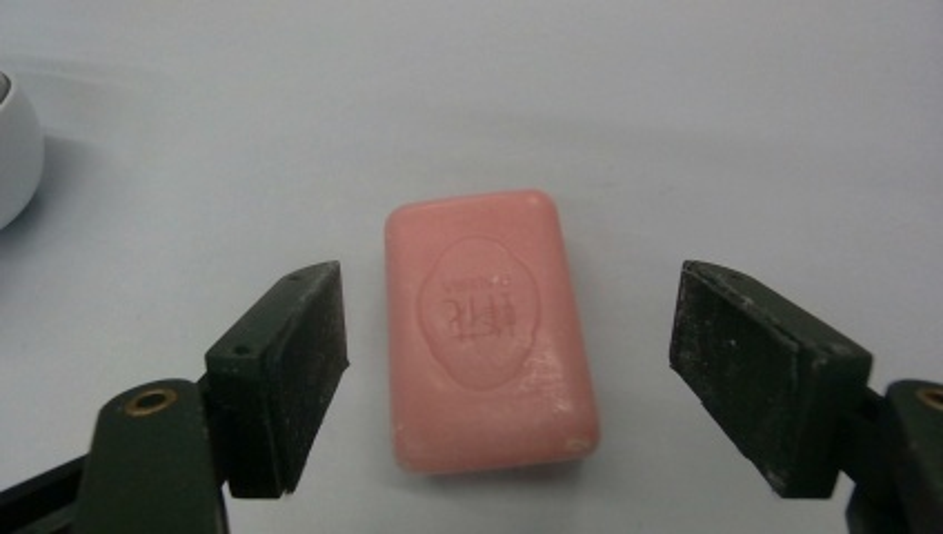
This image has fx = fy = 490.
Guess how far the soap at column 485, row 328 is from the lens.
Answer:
Approximately 12.7cm.
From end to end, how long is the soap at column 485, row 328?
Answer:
7.4cm end to end.
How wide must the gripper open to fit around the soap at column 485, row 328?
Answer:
Around 5.0cm, I'd say.
